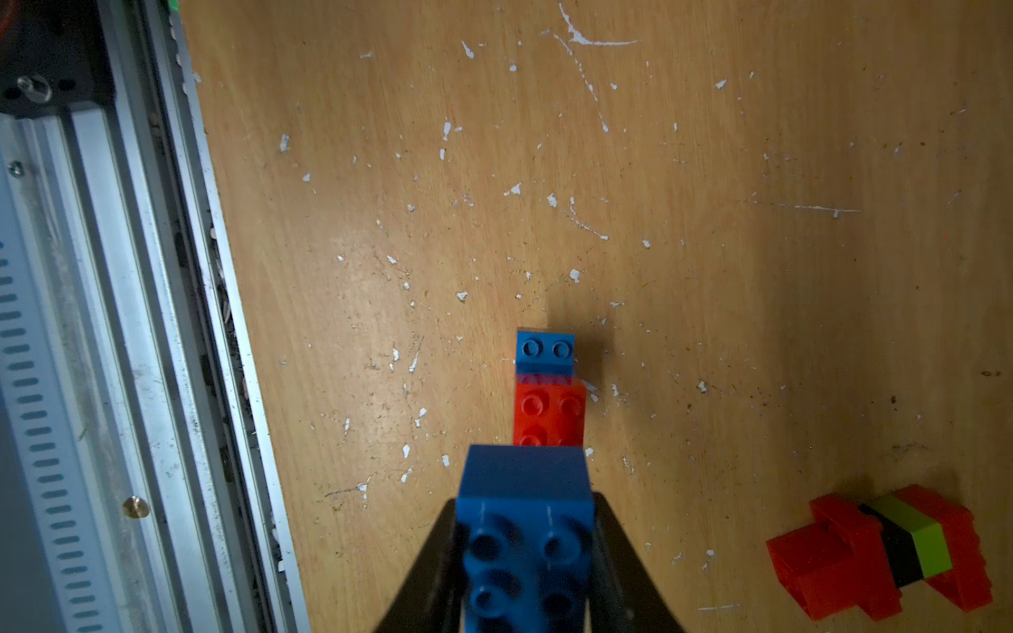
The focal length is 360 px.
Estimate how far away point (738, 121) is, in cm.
23.3
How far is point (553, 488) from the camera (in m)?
0.080
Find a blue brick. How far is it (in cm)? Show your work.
Pixel: (525, 502)
Endpoints: (468, 539), (590, 539)
Apparent span = 590 - 468 = 122 px
Real span ≈ 2.6 cm
Depth = focal length · real span / apparent span = 360 · 2.6 / 122 = 7.7 cm
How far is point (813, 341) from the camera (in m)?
0.246
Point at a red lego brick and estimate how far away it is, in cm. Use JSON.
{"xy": [831, 565], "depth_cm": 22.8}
